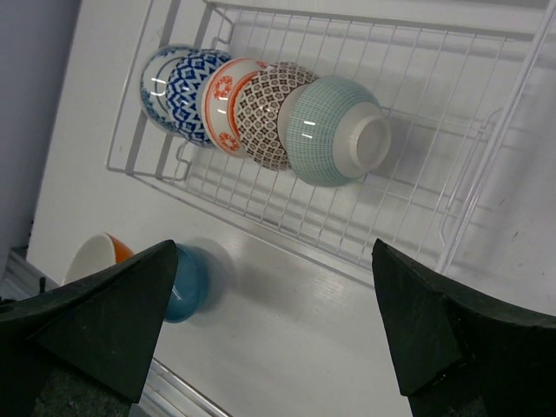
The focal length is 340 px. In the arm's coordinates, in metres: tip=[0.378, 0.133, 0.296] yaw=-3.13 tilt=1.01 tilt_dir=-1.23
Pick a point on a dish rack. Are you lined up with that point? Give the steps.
Dish rack: pixel (415, 203)
Spot straight below the gripper: (393, 235)
Gap right in the image ~ 0.025 m
Gap up in the image ~ 0.037 m
Image right, in the arm's axes = (cos(yaw), sin(yaw)) = (cos(-3.13), sin(-3.13)) = (-1.000, -0.012)
Image up, in the arm's axes = (-sin(yaw), cos(yaw)) = (0.012, -1.000)
Move = gap right * image right + gap up * image up = 0.025 * (-1.000, -0.012) + 0.037 * (0.012, -1.000) = (-0.025, -0.037) m
Goal = tip + move = (0.378, 0.133) + (-0.025, -0.037) = (0.353, 0.096) m
Distance to move = sqrt((-0.025)**2 + (-0.037)**2) = 0.045 m
Lined up (within 0.02 m)? 0.045 >= 0.02, so no
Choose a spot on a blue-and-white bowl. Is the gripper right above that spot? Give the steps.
Blue-and-white bowl: pixel (192, 73)
Spot straight below the gripper: (393, 235)
Gap right in the image ~ -0.183 m
Gap up in the image ~ 0.176 m
Image right, in the arm's axes = (cos(yaw), sin(yaw)) = (cos(-3.13), sin(-3.13)) = (-1.000, -0.012)
Image up, in the arm's axes = (-sin(yaw), cos(yaw)) = (0.012, -1.000)
Move = gap right * image right + gap up * image up = -0.183 * (-1.000, -0.012) + 0.176 * (0.012, -1.000) = (0.185, -0.174) m
Goal = tip + move = (0.378, 0.133) + (0.185, -0.174) = (0.563, -0.041) m
Distance to move = sqrt(0.185**2 + (-0.174)**2) = 0.254 m
Lined up (within 0.02 m)? 0.254 >= 0.02, so no
